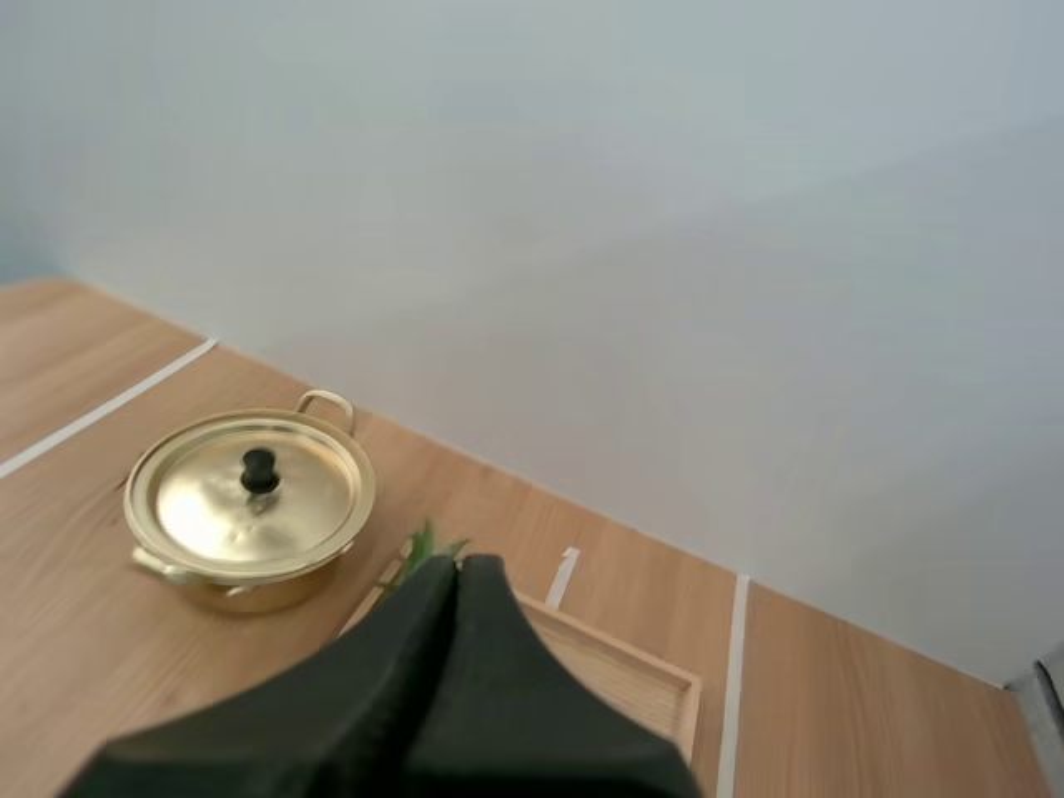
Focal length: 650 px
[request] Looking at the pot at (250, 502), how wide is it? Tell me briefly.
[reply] Roughly 165 mm.
